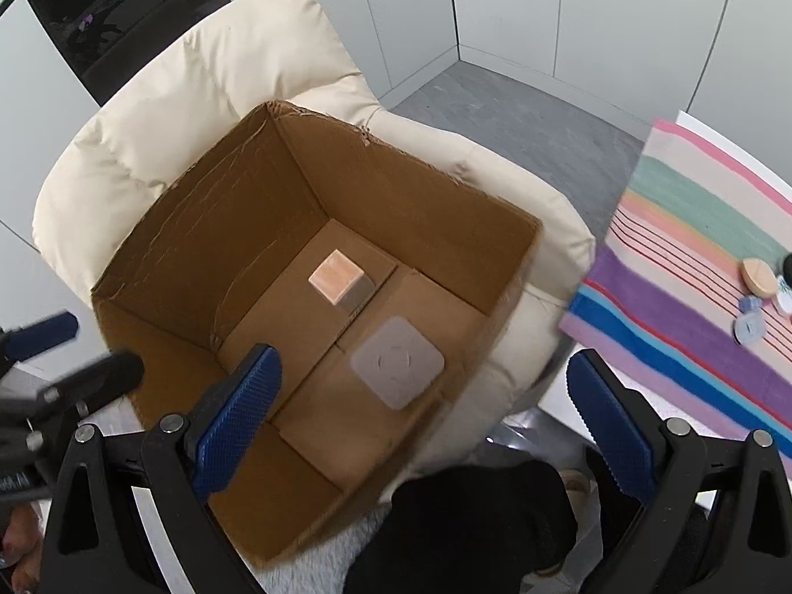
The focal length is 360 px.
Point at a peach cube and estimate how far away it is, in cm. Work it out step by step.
Pixel: (337, 279)
Opposite edges: (321, 262), (362, 300)
Apparent size = sqrt((362 - 321)^2 + (300 - 262)^2) = 56 px
Actual size: about 6.5 cm
Distance from the camera = focal length * actual size / apparent size = 360 * 6.5 / 56 = 41.8 cm
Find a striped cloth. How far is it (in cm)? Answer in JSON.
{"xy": [725, 289], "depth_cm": 31.5}
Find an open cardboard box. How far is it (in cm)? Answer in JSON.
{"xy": [398, 180], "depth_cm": 27.5}
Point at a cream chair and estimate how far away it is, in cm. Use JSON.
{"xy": [203, 76], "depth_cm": 35.4}
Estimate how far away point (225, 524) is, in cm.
14.7
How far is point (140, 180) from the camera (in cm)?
34.5
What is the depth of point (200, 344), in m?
0.39
